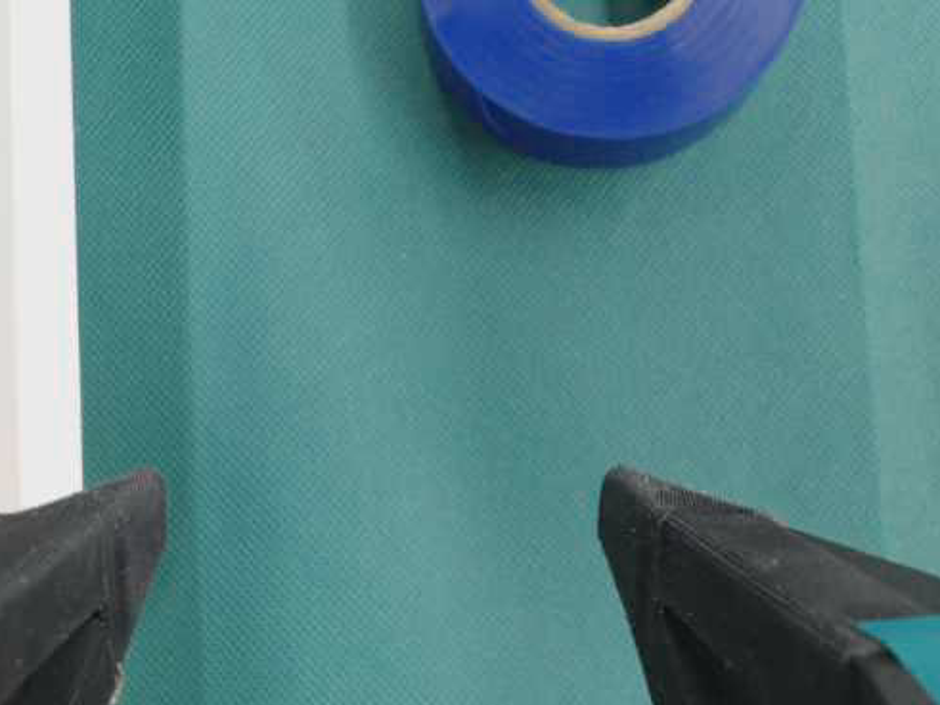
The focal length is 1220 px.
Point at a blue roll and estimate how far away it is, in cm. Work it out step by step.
Position in the image: (565, 90)
Edge pixels: (443, 83), (755, 83)
Size in pixels = 755 - 443 = 312 px
Actual size ≈ 5.8 cm
Depth = focal length × actual size / size in pixels = 1220 × 5.8 / 312 = 22.7 cm
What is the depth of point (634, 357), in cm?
23.6
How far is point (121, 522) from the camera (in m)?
0.149
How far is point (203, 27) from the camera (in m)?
0.247
